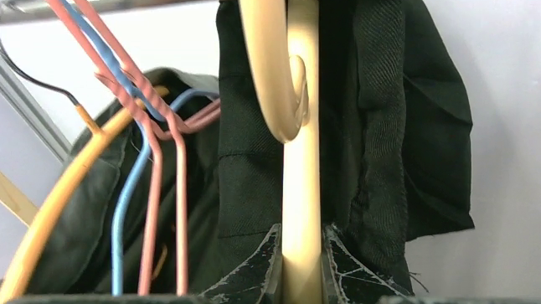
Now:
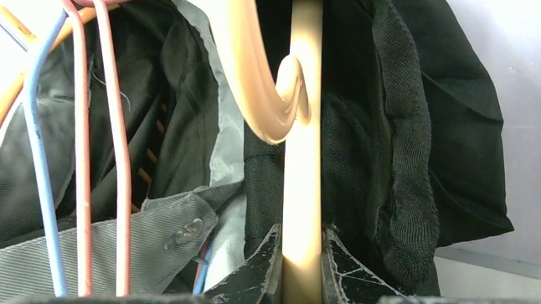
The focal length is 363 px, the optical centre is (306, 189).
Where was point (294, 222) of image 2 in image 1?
moved
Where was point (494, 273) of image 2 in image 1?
out of view
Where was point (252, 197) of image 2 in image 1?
moved
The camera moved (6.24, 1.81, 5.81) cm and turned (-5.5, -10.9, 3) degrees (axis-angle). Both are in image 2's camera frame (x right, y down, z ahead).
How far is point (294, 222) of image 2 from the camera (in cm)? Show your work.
In image 1: it moved, so can't triangulate
Depth by eye ~ 11.5 cm
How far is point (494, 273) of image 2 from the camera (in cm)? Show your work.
In image 1: out of view, so can't triangulate
Depth by eye ~ 50.7 cm
